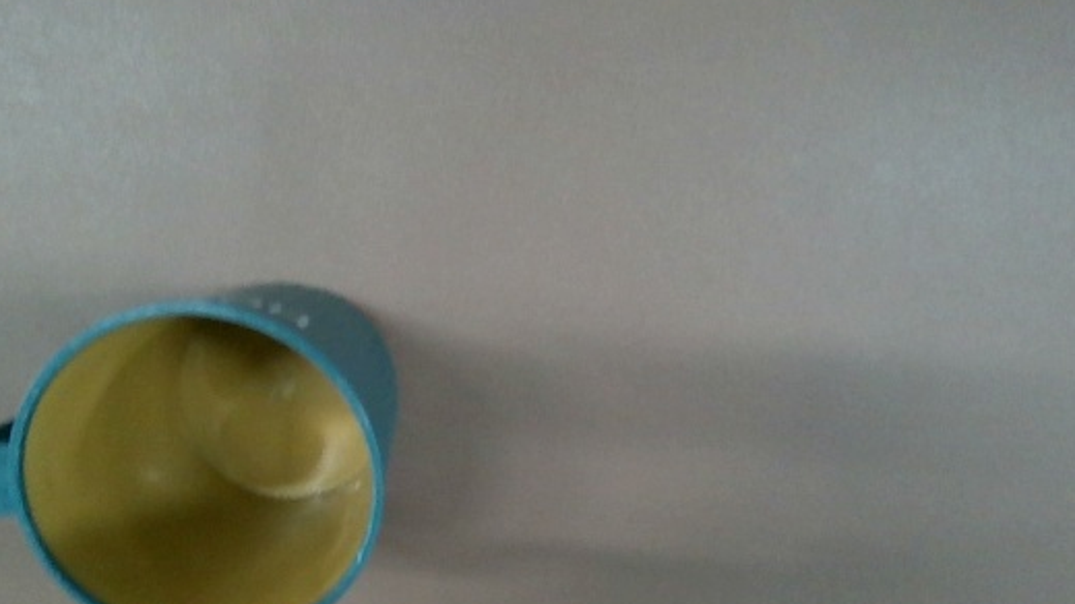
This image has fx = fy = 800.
To grasp the cup, what opening width is needed?
1) 11.4cm
2) 20.7cm
1) 11.4cm
Estimate how far from the lens the cup is.
1) 42.9cm
2) 26.2cm
2) 26.2cm
